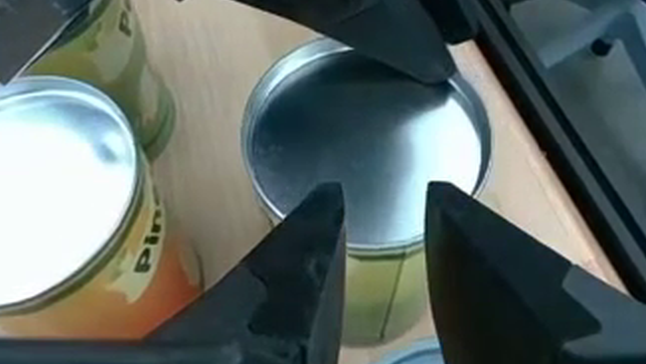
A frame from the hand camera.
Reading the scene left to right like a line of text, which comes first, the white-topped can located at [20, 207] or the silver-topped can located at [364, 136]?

the white-topped can

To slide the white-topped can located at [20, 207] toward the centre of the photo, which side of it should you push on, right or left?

left

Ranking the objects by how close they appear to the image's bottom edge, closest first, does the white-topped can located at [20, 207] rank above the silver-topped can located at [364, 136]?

yes

